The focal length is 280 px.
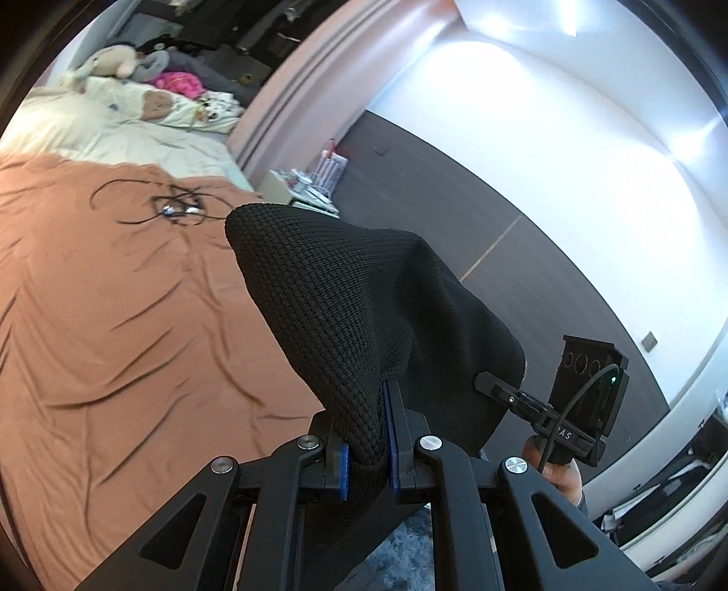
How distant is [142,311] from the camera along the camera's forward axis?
34.9 cm

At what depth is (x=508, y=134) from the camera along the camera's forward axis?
1197 mm

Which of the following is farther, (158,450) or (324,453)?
(158,450)

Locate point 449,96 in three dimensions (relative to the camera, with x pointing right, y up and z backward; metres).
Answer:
(0.532, 1.399, -1.335)

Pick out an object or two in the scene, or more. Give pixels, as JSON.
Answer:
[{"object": "black knit pants", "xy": [346, 291]}]

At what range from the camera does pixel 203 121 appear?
1043 mm

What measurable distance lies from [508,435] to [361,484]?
60.05 inches

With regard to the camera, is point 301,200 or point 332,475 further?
point 301,200

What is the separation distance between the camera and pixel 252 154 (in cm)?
133.6

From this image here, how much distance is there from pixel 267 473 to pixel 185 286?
20.17 inches

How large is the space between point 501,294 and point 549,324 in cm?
29.1

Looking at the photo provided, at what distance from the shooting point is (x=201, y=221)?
1.958ft

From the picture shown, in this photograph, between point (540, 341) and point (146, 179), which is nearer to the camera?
point (146, 179)

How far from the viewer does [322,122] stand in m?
1.438

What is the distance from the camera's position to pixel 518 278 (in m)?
1.238

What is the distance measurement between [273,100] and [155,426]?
5.124 feet

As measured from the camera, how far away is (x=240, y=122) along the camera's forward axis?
1.166 meters

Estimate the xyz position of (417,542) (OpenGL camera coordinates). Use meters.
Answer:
(0.180, -0.810, -0.748)
